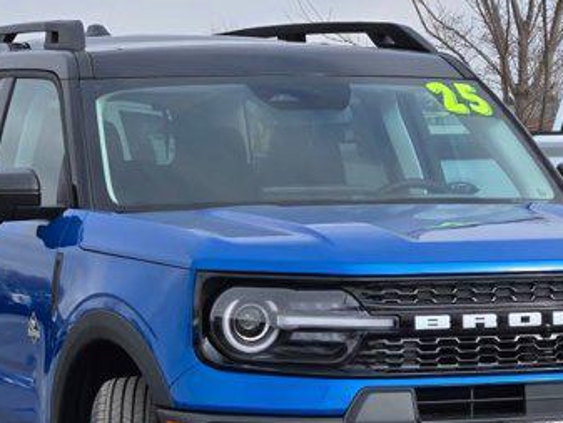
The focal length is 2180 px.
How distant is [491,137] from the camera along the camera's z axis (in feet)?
25.4

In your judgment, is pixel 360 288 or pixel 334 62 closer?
pixel 360 288

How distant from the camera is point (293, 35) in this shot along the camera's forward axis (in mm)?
8925

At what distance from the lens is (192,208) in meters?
6.91

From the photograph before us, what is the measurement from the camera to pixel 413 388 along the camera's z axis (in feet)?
19.2

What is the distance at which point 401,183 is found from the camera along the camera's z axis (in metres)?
7.35

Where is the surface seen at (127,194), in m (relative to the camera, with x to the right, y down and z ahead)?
(-0.49, -0.05, 7.00)

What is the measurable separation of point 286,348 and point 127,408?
616 millimetres

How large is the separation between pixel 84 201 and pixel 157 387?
112cm

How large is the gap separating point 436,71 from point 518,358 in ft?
7.05

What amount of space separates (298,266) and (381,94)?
6.27ft

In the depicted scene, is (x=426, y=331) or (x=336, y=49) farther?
(x=336, y=49)

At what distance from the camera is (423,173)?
7.46m

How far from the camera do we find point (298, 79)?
7584 mm

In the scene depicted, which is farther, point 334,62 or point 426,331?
point 334,62

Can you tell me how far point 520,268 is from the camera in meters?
5.97

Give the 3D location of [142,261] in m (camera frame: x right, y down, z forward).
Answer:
(-0.40, 0.15, 6.34)

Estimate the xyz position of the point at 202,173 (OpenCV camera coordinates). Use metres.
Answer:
(-0.26, -0.13, 7.14)

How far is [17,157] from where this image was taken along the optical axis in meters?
7.83

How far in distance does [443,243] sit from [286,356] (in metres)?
0.56

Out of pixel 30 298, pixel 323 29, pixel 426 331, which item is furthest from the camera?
pixel 323 29

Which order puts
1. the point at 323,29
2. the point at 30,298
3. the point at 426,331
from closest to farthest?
the point at 426,331
the point at 30,298
the point at 323,29

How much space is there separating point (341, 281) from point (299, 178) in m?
1.35
